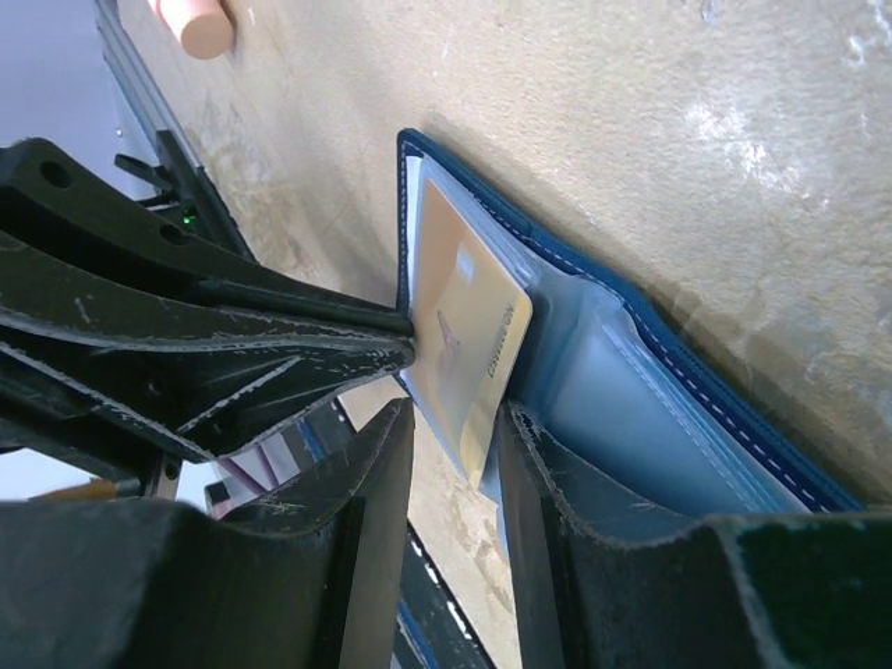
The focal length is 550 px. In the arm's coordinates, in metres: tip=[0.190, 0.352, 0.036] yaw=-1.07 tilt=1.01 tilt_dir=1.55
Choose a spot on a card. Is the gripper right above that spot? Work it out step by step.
Card: pixel (471, 312)
Going straight down, the gripper lands at: (482, 397)
Error right in the image ≈ -0.004 m
Error up in the image ≈ 0.025 m
Image right, in the arm's axes = (cos(yaw), sin(yaw)) = (cos(-1.07), sin(-1.07)) = (0.480, -0.877)
Image up, in the arm's axes = (-sin(yaw), cos(yaw)) = (0.877, 0.480)
Move = error right · image right + error up · image up = -0.004 · (0.480, -0.877) + 0.025 · (0.877, 0.480) = (0.020, 0.016) m
New position = tip + move = (0.190, 0.352) + (0.020, 0.016) = (0.210, 0.368) m
Distance to move = √(0.020² + 0.016²) = 0.026 m
Lined up (within 0.02 m)? 0.026 ≥ 0.02, so no
